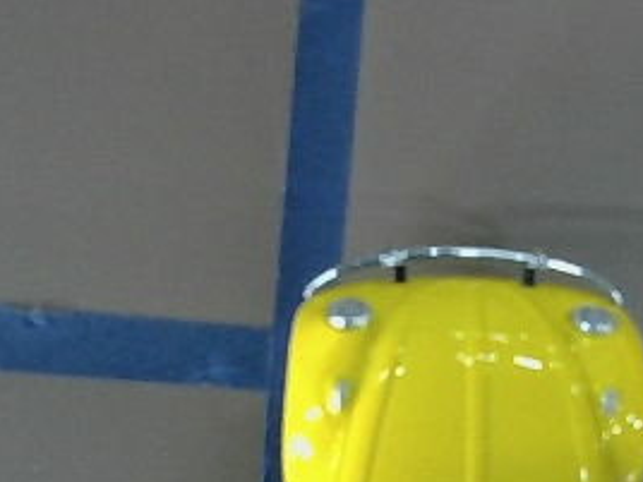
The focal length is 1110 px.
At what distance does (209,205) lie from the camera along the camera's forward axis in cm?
17.4

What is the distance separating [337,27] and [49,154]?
48mm

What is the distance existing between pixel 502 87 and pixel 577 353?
2.22 inches

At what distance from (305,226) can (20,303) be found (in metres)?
0.045

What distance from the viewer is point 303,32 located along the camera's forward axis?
0.174 metres

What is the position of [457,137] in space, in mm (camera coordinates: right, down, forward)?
(21, -16, 176)

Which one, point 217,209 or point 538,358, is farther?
point 217,209

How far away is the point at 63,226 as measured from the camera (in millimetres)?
172

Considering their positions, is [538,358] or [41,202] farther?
[41,202]

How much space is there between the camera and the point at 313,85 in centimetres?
17.4

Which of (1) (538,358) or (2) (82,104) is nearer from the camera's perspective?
(1) (538,358)

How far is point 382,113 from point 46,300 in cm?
5.9

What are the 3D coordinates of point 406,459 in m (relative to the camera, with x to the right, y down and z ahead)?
(0.010, 0.025, 0.128)

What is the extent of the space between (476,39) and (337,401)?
2.75 inches

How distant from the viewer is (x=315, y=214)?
0.175 meters

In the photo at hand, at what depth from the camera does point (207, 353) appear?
174 mm

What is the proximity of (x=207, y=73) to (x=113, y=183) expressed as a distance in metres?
0.022

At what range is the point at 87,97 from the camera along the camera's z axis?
0.565 feet

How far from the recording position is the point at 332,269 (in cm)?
17.4

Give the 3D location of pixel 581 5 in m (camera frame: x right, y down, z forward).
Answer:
(0.041, -0.037, 0.176)

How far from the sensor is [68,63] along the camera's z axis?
0.172 meters
